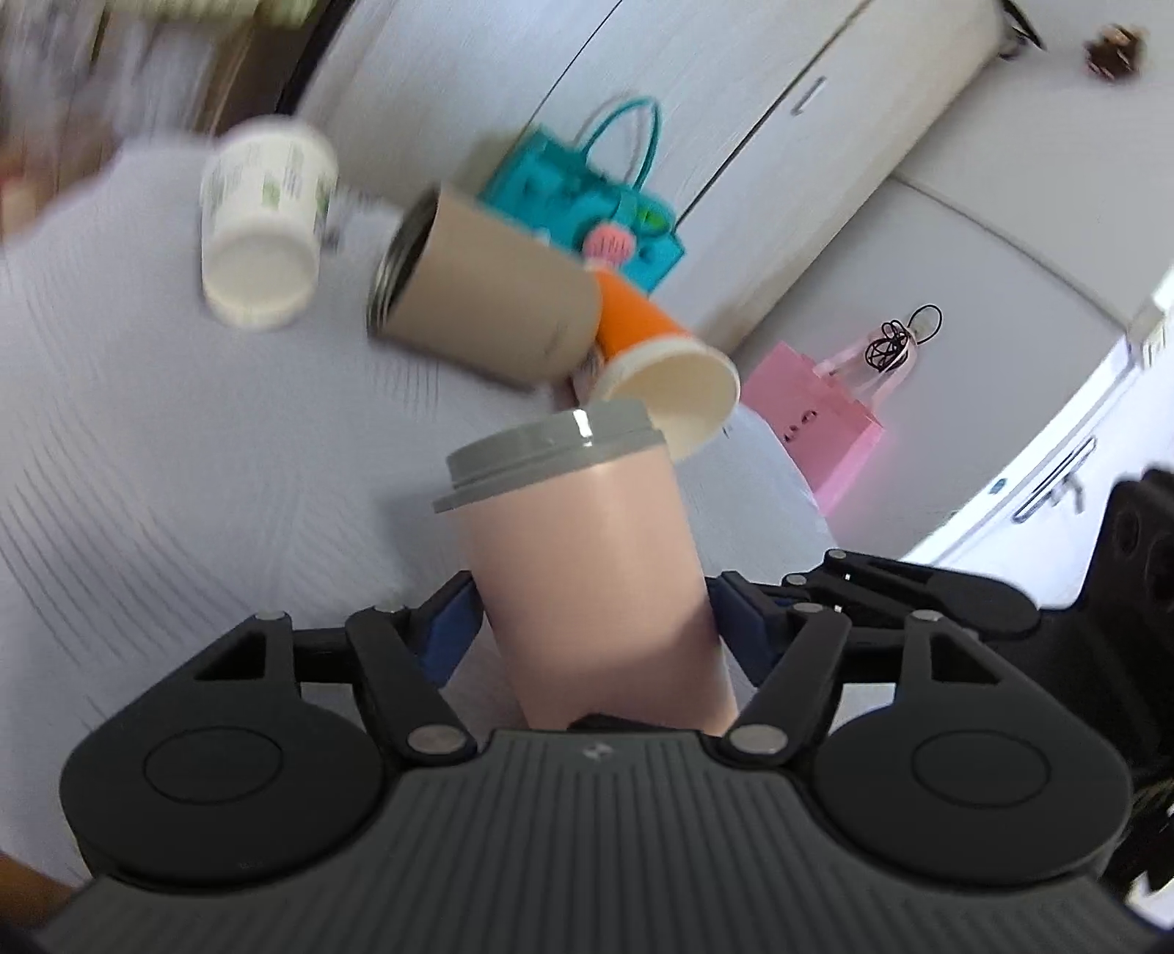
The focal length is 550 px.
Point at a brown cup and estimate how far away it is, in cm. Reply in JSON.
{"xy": [467, 289], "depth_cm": 21.3}
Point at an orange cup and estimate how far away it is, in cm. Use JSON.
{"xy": [642, 356], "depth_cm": 25.8}
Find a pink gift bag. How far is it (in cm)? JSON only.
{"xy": [829, 428], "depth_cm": 87.2}
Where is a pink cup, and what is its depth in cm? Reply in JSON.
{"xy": [569, 511], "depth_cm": 11.7}
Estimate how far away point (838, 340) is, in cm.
100.5
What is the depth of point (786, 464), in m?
0.49
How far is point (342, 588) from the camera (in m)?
0.14
